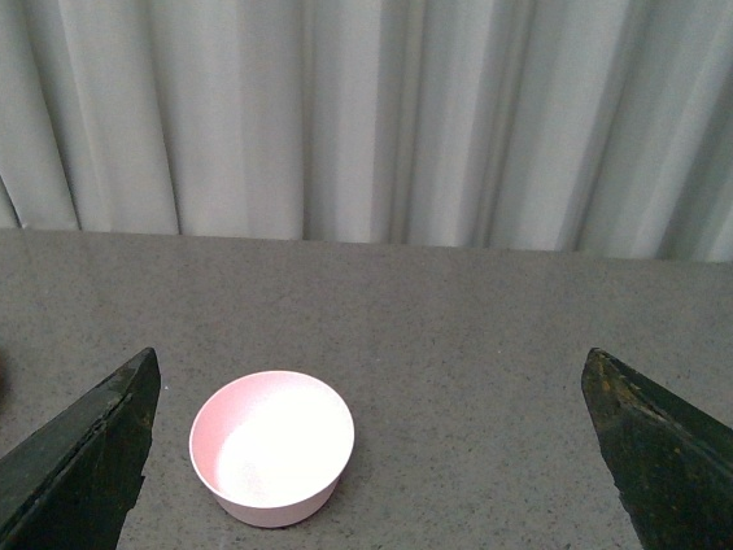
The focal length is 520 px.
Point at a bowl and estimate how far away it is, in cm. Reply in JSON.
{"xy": [273, 436], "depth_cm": 43.6}
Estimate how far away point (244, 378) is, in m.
0.436
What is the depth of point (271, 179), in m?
0.682
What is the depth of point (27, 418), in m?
0.452
